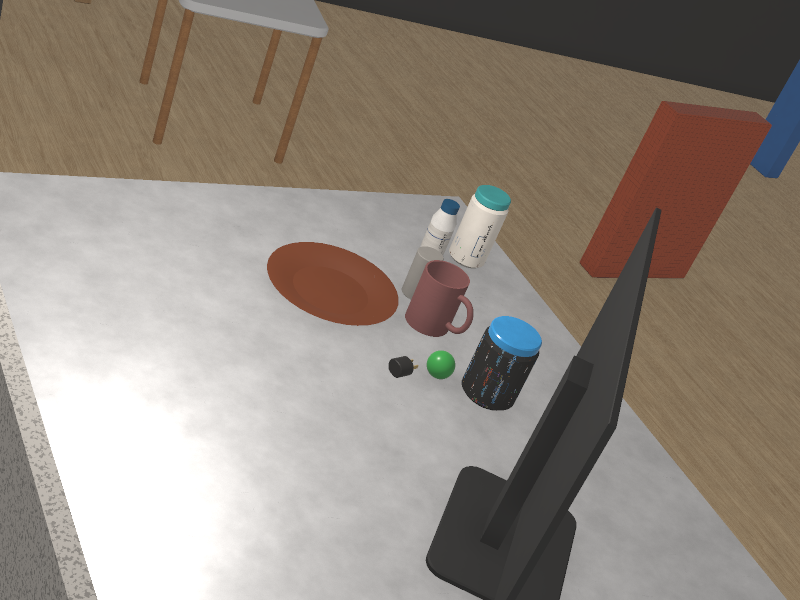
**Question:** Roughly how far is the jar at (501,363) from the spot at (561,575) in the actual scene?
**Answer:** Approx. 1.1 feet

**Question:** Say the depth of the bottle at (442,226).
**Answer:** Approx. 6.3 feet

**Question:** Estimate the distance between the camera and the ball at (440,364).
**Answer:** Approx. 5.5 feet

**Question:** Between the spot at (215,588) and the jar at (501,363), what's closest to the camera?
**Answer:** The spot at (215,588)

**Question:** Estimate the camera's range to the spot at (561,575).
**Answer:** Approx. 4.7 feet

